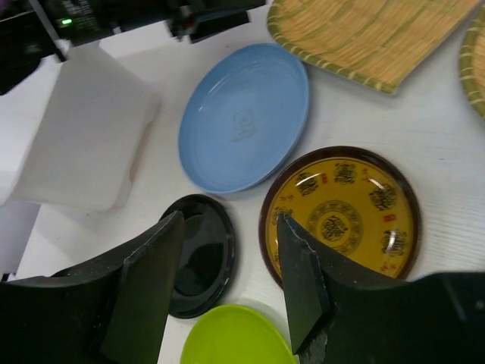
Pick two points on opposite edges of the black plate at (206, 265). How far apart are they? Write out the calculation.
Physical span ≈ 14.0 cm
Edge pixels: (195, 195), (205, 311)
Span in the image = √((205 − 195)² + (311 − 195)²) = 116 px
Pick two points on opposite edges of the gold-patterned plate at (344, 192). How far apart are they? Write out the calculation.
Physical span ≈ 14.8 cm
Edge pixels: (260, 218), (419, 209)
Span in the image = √((419 − 260)² + (218 − 209)²) = 159 px
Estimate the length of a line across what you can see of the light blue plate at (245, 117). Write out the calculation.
Physical span ≈ 19.4 cm
Edge pixels: (198, 187), (288, 52)
Span in the image = √((288 − 198)² + (187 − 52)²) = 162 px
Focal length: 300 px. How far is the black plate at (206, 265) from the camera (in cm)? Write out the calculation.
Distance = focal length × physical span / span in the image = 300 × 14.0 / 116 = 36.2 cm
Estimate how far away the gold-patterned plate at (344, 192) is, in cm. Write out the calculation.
Distance = focal length × physical span / span in the image = 300 × 14.8 / 159 = 27.9 cm
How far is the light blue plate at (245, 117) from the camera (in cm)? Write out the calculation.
Distance = focal length × physical span / span in the image = 300 × 19.4 / 162 = 35.9 cm
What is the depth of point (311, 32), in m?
0.342
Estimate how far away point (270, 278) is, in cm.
30.7
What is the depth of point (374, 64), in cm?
27.4
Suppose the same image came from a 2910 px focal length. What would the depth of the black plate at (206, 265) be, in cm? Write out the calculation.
Distance = focal length × physical span / span in the image = 2910 × 14.0 / 116 = 351.2 cm
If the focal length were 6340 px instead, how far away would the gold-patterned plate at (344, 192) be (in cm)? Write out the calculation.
Distance = focal length × physical span / span in the image = 6340 × 14.8 / 159 = 590.1 cm
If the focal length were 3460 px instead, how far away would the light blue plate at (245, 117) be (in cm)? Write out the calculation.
Distance = focal length × physical span / span in the image = 3460 × 19.4 / 162 = 414.3 cm
